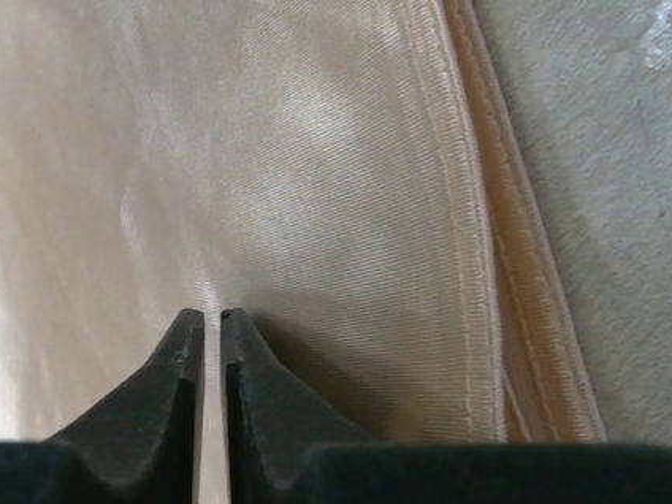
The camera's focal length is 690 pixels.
The point at x=555, y=202 is how far from the camera? I need it in inches. No need to be exact. Say it as you would aloud. -> four inches
Figure out whether the point at x=427, y=165 or the point at x=248, y=205 is nearer the camera. -> the point at x=427, y=165
What's the depth of the point at x=236, y=325 in this frame? I need it in inches. No need to be exact. Say it as you would aloud. -> five inches
How much distance separates the camera from the point at x=170, y=171? I need it in inches. No need to be exact. Say it as you would aloud. -> six inches
how far away is the point at x=238, y=370 from the camera in this shot
I need it in inches. No need to be exact. Say it as you would aloud. -> four inches
I want to know how far the point at x=360, y=347 is from the camera. I need it in inches. No need to be exact. Say it as you would aloud. -> five inches
How long would a straight line from the point at x=427, y=165 to the point at x=236, y=325 be? I need it in inches. No need to be exact. Say it as you would aloud. -> two inches
